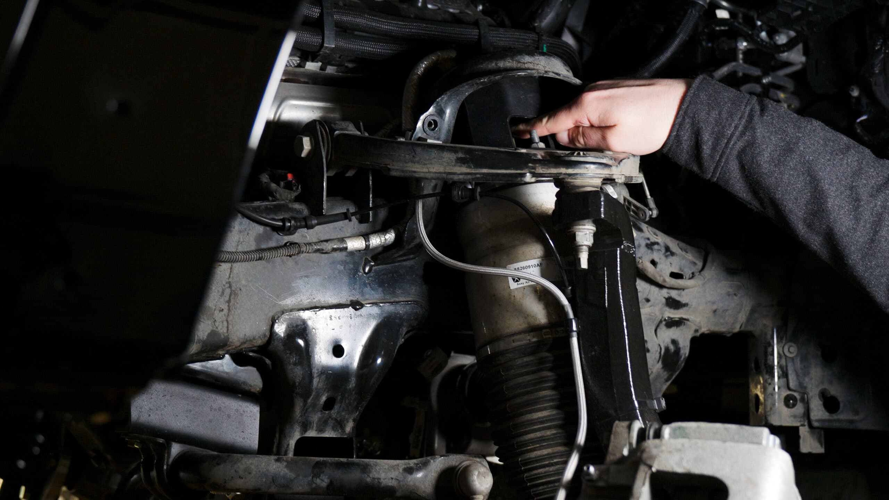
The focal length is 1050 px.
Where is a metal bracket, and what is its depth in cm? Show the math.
Position in the image: (481, 160)
Opposite edges: (332, 155), (638, 171)
Apparent size = √((638 - 332)² + (171 - 155)²) = 306 px
True size ≈ 31.0 cm
Depth = focal length · true size / apparent size = 1050 · 31.0 / 306 = 106.4 cm
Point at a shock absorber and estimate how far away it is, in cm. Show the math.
Position in the image: (540, 333)
Opposite edges: (548, 183), (556, 490)
Apparent size = √((556 - 548)² + (490 - 183)²) = 307 px
True size ≈ 32.0 cm
Depth = focal length · true size / apparent size = 1050 · 32.0 / 307 = 109.4 cm
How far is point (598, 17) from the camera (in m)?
1.51
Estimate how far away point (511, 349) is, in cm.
112.2
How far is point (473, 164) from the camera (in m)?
1.05
